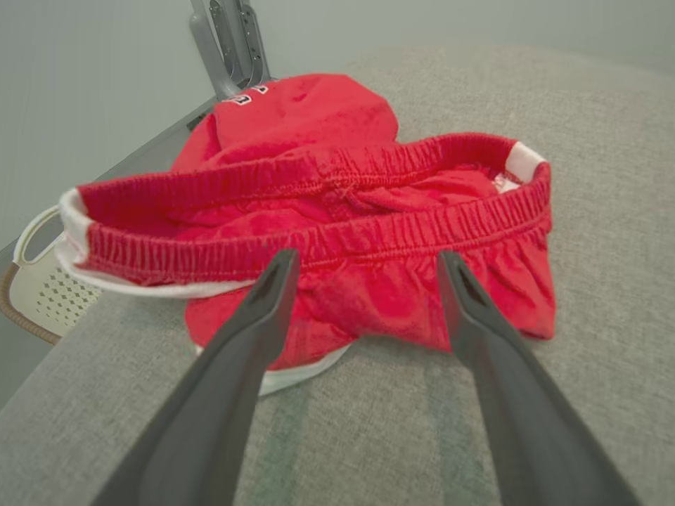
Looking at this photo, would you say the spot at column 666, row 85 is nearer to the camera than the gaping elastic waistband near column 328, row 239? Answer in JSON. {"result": false}
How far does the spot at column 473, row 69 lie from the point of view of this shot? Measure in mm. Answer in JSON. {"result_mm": 261}
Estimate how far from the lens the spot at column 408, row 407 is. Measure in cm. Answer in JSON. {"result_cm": 12}
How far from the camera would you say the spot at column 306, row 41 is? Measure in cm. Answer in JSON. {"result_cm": 73}
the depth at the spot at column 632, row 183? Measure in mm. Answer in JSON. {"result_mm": 168}
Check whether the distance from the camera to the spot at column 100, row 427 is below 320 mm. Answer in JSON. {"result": true}
